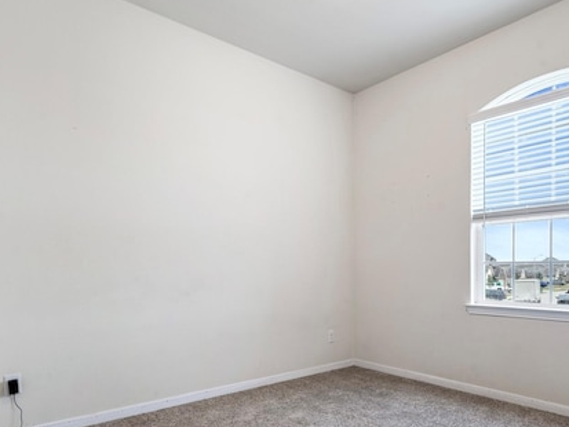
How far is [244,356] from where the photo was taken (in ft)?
11.4

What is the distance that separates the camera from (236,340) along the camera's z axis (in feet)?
11.3

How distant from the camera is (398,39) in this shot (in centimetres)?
343

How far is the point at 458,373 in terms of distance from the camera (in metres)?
3.29

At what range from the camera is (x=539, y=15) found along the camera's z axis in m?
2.99

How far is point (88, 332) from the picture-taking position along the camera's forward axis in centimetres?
275

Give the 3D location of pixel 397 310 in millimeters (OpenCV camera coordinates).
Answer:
(1084, 930, 3847)

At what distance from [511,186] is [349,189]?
1.66 metres

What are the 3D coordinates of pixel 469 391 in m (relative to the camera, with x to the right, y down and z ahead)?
(1.50, 1.45, 3.18)

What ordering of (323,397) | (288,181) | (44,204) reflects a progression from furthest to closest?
(288,181) → (323,397) → (44,204)

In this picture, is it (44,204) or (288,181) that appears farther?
(288,181)

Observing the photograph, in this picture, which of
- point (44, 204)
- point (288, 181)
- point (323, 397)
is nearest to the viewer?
point (44, 204)

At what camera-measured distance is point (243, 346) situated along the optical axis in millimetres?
3468

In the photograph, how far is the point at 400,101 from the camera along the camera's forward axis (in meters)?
3.99

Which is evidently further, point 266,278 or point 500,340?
point 266,278

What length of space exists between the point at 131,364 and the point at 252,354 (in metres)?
1.02

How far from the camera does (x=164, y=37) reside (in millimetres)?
3273

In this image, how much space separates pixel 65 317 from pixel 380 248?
8.97 ft

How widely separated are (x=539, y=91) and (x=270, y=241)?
2438mm

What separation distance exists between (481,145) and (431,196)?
578mm

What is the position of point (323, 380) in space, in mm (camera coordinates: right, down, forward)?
(354, 1513, 3640)

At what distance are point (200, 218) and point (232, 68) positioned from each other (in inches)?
51.6

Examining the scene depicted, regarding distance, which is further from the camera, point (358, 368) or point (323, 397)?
point (358, 368)
